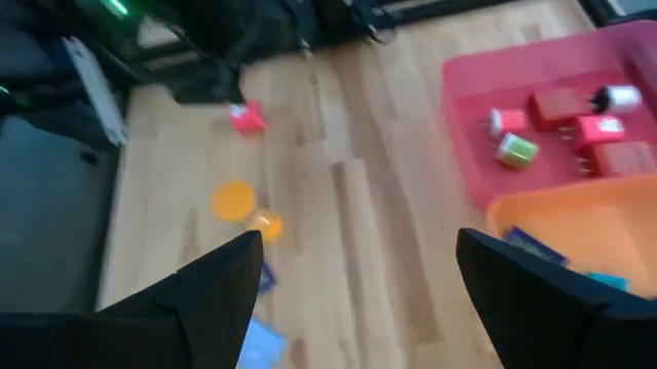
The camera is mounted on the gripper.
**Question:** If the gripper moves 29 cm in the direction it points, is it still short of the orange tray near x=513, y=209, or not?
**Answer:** no

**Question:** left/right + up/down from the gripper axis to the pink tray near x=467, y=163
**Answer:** The in-plane displacement from the gripper axis to the pink tray near x=467, y=163 amounts to 14.0 cm right and 5.5 cm down.

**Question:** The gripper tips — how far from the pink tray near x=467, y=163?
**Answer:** The fingertips are 30.5 cm from the pink tray near x=467, y=163.

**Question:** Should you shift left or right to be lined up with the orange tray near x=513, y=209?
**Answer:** Easy: right.

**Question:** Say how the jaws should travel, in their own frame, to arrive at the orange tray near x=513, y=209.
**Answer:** Measured from the fingertips in the gripper frame, the orange tray near x=513, y=209 lies 18.1 cm right, 9.5 cm down and 22.7 cm forward.

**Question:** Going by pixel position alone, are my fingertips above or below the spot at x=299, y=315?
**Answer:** In the image, the fingertips are above the spot at x=299, y=315.

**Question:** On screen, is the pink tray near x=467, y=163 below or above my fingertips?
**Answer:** In the picture, the pink tray near x=467, y=163 is above the fingertips.

